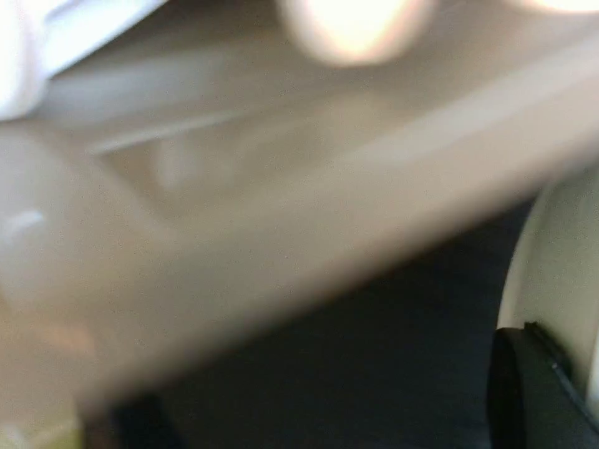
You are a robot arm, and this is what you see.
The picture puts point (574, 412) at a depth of 8.5cm.
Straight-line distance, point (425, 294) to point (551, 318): 9.4cm.
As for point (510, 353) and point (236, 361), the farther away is point (236, 361).
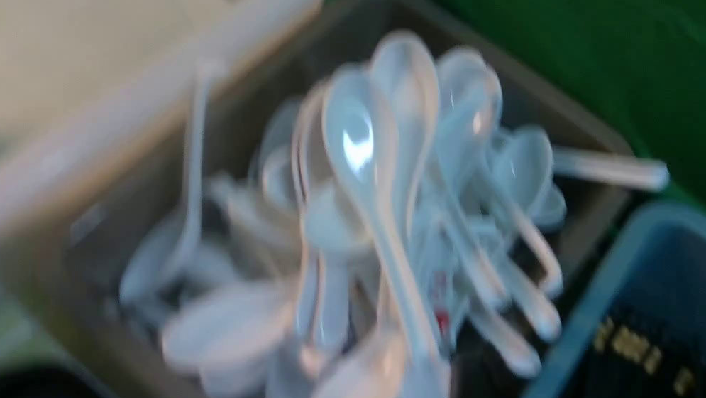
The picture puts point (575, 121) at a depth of 40.1cm.
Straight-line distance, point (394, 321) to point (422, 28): 21.3cm.
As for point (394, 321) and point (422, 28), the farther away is point (422, 28).
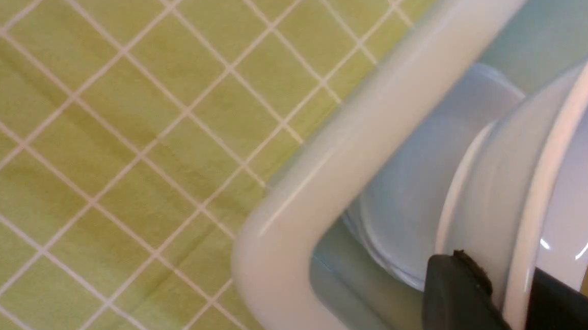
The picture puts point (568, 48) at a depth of 36.8cm.
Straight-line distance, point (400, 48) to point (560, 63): 26.6cm.
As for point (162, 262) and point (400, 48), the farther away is point (162, 262).
